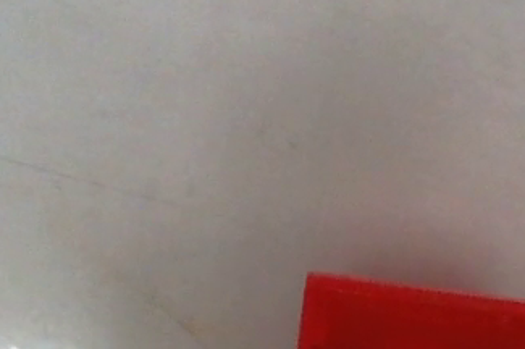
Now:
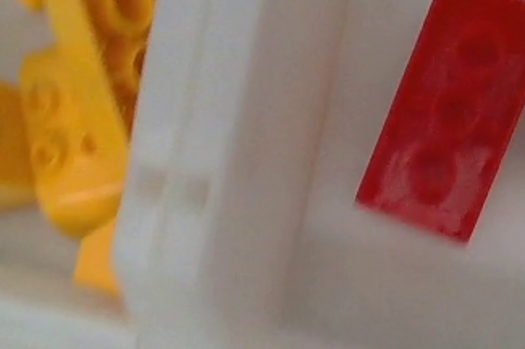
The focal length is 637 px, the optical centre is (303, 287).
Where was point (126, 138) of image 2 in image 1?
out of view
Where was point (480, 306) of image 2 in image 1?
out of view
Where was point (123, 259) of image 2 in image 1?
out of view
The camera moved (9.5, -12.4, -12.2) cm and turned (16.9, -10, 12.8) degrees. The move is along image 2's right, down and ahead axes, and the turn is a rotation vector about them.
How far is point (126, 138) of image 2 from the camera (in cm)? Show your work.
Match in image 1: out of view, so can't triangulate
Estimated depth ≈ 16.4 cm
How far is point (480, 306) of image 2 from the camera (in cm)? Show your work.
Match in image 1: out of view, so can't triangulate
Estimated depth ≈ 18.4 cm
